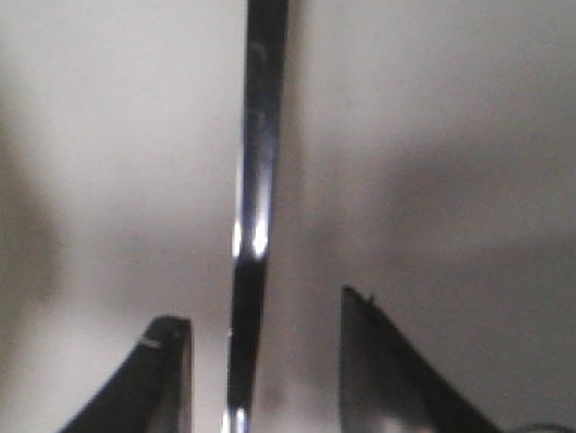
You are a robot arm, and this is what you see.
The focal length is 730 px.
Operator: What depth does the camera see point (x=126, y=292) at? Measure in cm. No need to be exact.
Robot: 15 cm
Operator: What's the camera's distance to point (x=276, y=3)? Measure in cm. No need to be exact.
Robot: 13 cm
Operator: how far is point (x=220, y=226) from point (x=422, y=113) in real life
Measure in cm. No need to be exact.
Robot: 4 cm
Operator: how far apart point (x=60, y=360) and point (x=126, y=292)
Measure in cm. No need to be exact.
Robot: 2 cm
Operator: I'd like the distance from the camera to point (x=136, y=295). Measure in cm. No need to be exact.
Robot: 15 cm
